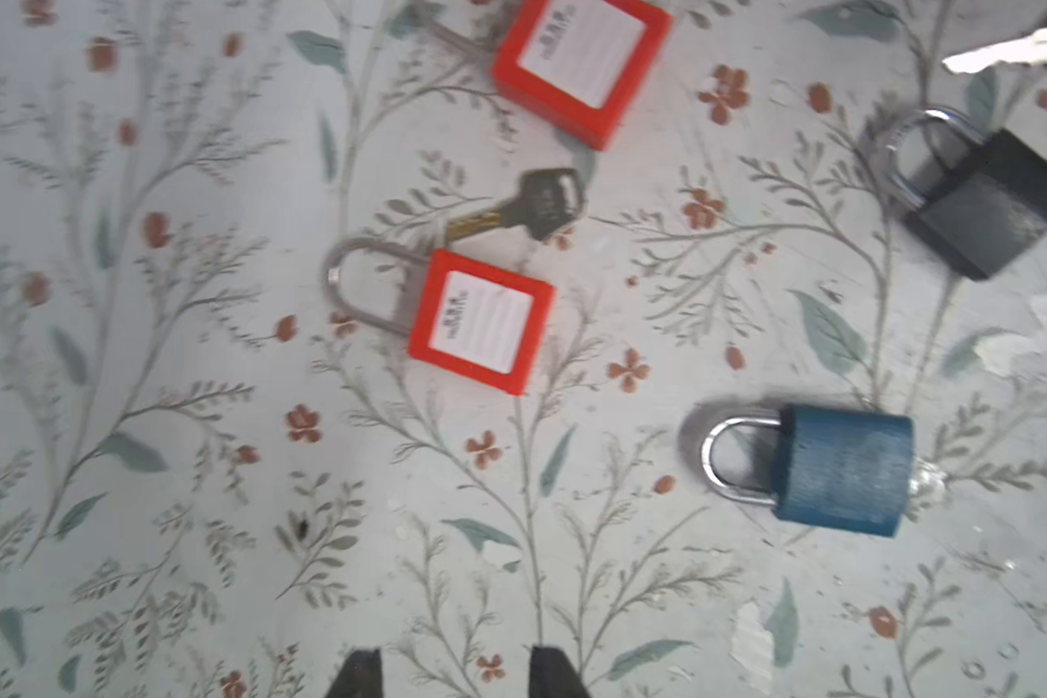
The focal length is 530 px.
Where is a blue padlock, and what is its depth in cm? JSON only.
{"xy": [842, 466], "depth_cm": 17.2}
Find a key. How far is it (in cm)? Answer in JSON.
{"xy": [545, 205], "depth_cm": 19.8}
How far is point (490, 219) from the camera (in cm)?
20.3
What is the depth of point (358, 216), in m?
0.216
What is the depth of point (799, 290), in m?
0.182
